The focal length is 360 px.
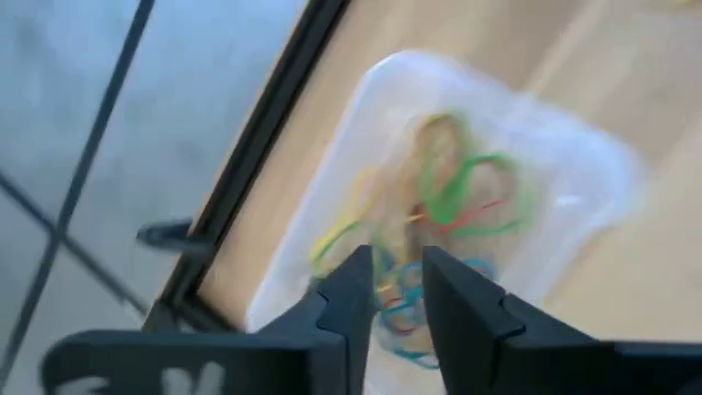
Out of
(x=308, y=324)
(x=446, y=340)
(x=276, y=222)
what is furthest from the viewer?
(x=276, y=222)

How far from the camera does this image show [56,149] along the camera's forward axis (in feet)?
5.046

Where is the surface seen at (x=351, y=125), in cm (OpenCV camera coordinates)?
(-0.2, -5.9, 27.6)

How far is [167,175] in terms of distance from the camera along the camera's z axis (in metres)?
1.351

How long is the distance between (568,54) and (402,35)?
112 mm

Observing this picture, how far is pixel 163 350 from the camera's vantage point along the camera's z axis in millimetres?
35

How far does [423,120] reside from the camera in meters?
0.259

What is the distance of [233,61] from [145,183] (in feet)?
1.958

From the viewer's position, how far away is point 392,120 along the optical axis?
0.873 feet

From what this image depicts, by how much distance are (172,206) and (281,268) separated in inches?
48.13

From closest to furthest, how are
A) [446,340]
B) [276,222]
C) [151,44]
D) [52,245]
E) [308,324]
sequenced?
1. [308,324]
2. [446,340]
3. [276,222]
4. [151,44]
5. [52,245]

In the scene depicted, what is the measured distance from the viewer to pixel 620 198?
0.733 feet

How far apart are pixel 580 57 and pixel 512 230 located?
120 mm

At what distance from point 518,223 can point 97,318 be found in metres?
1.845

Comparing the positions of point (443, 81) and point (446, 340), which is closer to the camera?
point (446, 340)

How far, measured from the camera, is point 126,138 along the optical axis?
140.6 centimetres

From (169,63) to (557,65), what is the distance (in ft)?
4.718

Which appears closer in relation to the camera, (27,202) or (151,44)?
(151,44)

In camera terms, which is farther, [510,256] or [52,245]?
[52,245]

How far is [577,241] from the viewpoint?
232mm

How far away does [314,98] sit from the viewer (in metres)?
0.285

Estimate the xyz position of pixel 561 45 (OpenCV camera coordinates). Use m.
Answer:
(0.135, -0.102, 0.230)

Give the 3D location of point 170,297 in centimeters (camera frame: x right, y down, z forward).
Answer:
(-16.4, 8.6, 31.5)
